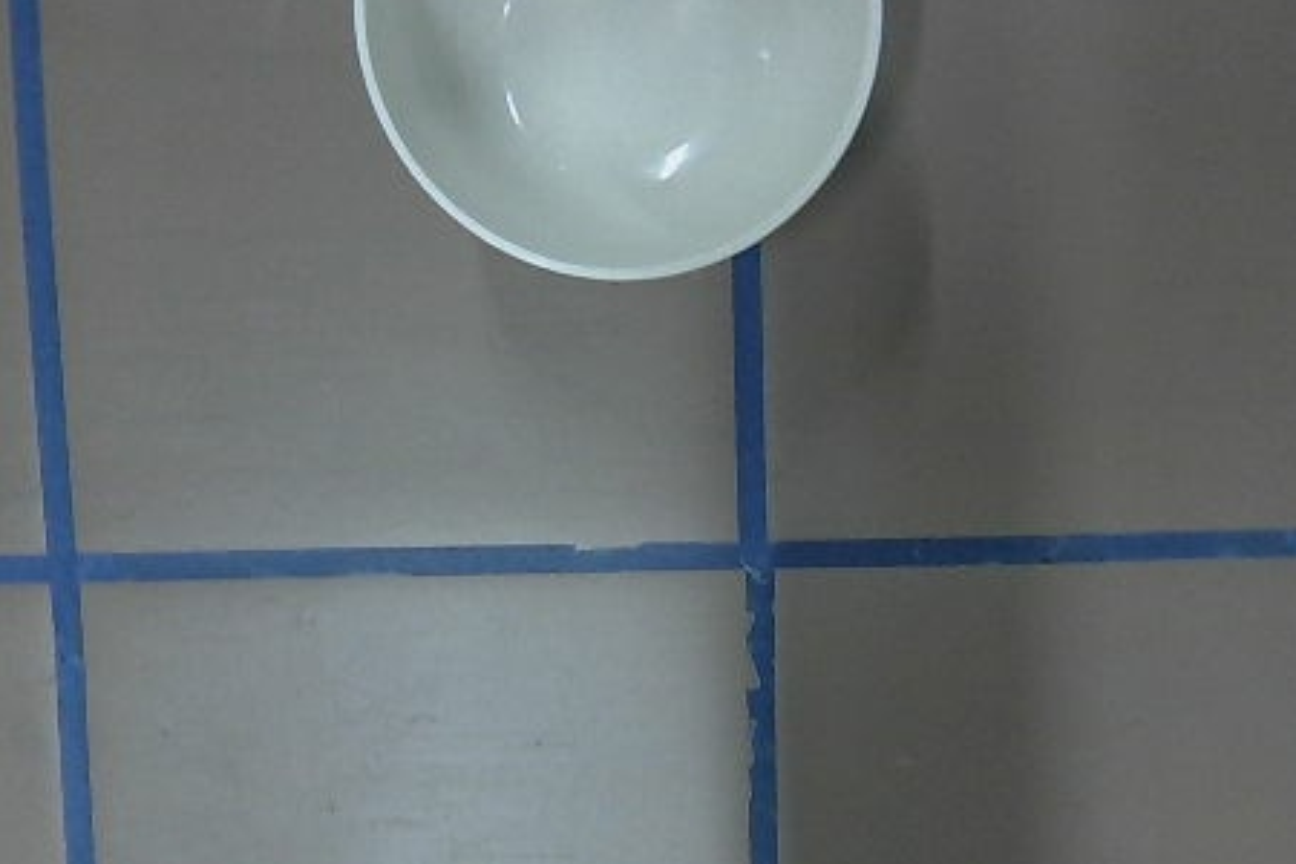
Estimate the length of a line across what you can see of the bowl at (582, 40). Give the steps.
Physical size: about 15.0 cm
Edge pixels: (358, 40), (879, 40)
Apparent size = 879 - 358 = 521 px
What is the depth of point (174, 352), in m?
0.46
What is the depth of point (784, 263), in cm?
45.7
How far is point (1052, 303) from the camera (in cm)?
45.8
